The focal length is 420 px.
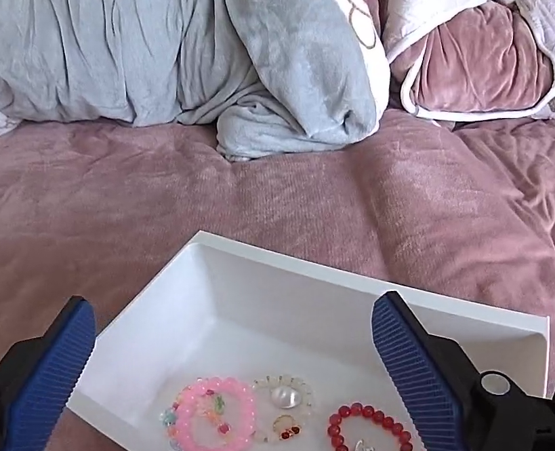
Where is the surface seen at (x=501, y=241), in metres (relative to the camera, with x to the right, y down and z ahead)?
(0.274, 0.025, 0.458)

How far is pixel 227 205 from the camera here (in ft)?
1.820

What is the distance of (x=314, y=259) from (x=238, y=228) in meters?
0.113

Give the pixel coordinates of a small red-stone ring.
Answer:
(286, 428)

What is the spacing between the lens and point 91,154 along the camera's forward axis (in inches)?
26.77

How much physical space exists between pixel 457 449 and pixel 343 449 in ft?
0.824

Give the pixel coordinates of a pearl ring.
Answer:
(284, 395)

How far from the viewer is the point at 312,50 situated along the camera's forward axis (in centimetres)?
56.7

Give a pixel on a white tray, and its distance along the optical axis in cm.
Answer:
[484,319], 25.6 cm

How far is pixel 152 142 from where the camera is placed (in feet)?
2.367

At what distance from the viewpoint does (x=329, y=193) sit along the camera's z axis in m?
0.553

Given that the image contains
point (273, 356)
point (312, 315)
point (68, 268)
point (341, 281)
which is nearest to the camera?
point (341, 281)

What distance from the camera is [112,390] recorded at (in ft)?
0.936

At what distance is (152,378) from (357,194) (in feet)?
1.145

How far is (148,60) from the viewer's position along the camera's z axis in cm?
68.8

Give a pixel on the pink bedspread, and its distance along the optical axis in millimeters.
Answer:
(22, 211), 536 millimeters

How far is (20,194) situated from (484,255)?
2.155 feet

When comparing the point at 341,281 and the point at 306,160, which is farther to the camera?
the point at 306,160

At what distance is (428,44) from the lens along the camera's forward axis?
0.705 m

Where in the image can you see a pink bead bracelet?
(216, 420)

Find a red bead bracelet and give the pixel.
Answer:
(368, 444)

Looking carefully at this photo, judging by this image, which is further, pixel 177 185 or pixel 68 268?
pixel 177 185

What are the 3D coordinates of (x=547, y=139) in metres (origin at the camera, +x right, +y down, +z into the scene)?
(0.618, -0.176, 0.787)
